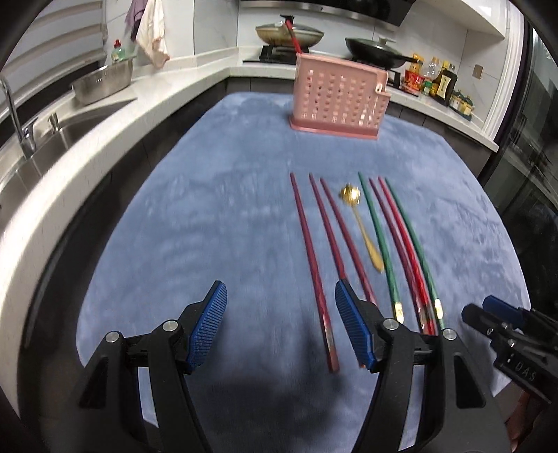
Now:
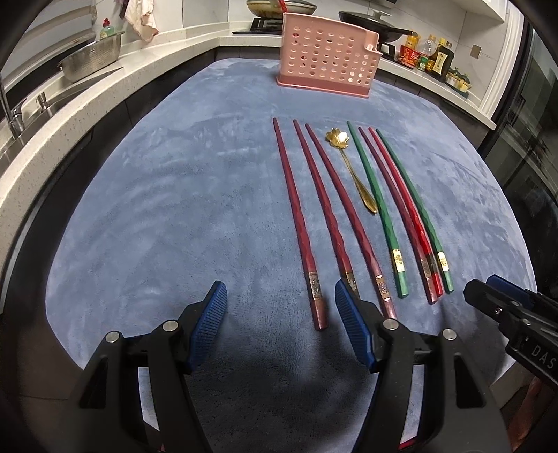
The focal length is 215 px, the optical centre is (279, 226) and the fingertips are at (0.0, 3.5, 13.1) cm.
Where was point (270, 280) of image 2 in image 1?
[294, 334]
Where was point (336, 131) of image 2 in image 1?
[348, 187]
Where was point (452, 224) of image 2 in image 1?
[450, 271]
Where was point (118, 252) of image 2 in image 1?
[154, 306]
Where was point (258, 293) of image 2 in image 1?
[284, 345]
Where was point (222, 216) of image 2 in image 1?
[251, 278]
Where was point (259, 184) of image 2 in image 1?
[281, 246]
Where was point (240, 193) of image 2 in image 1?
[266, 256]
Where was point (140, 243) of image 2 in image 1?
[175, 299]
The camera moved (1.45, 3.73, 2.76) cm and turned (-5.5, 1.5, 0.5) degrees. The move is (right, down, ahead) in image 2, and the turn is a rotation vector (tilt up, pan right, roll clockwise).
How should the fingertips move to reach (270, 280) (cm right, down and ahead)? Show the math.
Same point in image 1: (294, 334)
Lens distortion: too large to triangulate
Depth ≈ 14.2 cm
Right of the camera = (x − centre x) × depth / focal length = (270 − 279) × 14.2 / 215 = -0.6 cm
Down from the camera = (y − centre y) × depth / focal length = (280 − 226) × 14.2 / 215 = 3.6 cm
From the fingertips = (right, down, depth) − fingertips = (-0.6, 3.6, 14.2) − (0.0, 3.5, 13.1) = (-0.6, 0.1, 1.1) cm
Would the fingertips close on that exact spot? maybe
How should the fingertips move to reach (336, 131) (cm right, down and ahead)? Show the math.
Same point in image 1: (348, 187)
Lens distortion: too large to triangulate
Depth ≈ 22.9 cm
Right of the camera ≈ 6.6 cm
Down from the camera ≈ -11.2 cm
From the fingertips = (right, down, depth) − fingertips = (6.6, -11.2, 22.9) − (0.0, 3.5, 13.1) = (6.6, -14.7, 9.8) cm
Would the fingertips close on that exact spot? no
